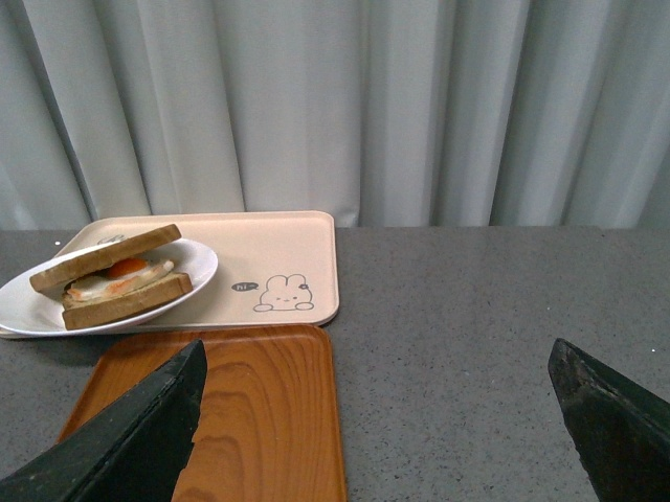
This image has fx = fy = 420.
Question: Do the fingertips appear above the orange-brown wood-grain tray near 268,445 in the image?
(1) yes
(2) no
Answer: 1

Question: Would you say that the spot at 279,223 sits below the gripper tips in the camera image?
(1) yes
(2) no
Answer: 2

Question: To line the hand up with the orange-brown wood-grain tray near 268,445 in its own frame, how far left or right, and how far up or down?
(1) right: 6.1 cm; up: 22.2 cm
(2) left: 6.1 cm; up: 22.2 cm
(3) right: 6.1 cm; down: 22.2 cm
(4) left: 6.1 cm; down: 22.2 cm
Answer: 4

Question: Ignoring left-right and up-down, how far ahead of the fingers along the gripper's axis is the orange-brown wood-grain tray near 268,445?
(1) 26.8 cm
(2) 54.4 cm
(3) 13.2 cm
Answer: 3

